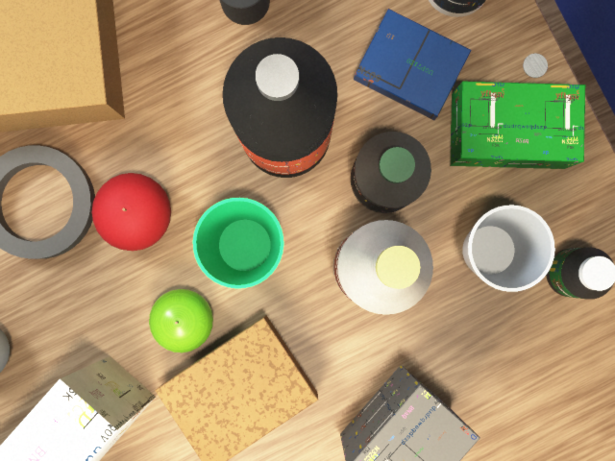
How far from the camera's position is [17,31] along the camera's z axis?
0.93m

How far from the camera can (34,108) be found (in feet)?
3.06

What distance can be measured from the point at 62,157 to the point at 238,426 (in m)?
0.31

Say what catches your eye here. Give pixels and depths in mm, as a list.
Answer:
- coin (535, 65): 1029 mm
- bottle (581, 273): 923 mm

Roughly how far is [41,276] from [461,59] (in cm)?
46.0

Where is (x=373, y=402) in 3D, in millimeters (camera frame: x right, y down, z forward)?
(62, 163, 986)

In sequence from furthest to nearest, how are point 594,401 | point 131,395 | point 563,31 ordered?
point 563,31 → point 594,401 → point 131,395

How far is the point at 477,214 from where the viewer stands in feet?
3.36

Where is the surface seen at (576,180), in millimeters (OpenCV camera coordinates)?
(264, -50, 1027)

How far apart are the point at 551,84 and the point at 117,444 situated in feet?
1.76

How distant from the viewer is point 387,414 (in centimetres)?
87.1

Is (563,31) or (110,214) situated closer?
(110,214)

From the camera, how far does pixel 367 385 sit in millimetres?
1020

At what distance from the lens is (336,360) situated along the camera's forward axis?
102.0 centimetres

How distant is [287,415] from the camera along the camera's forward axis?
37.73 inches

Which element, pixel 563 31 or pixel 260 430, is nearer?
pixel 260 430

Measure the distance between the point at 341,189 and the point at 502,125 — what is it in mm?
171

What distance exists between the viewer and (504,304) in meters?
1.02
